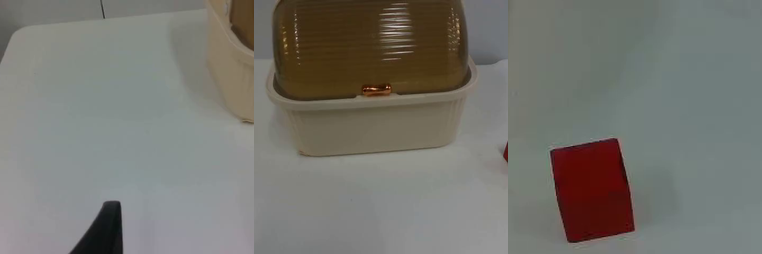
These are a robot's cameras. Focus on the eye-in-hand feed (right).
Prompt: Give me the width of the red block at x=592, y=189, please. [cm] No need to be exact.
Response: 5

